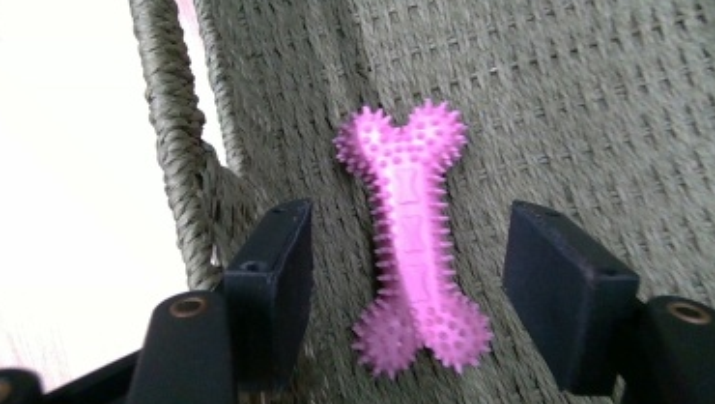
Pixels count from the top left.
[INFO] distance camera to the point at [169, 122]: 98 mm
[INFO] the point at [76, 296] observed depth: 223 mm
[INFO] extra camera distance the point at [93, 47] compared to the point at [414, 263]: 65 mm
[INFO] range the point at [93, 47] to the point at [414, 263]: 217 mm
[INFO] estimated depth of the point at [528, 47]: 210 mm
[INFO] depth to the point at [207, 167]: 109 mm
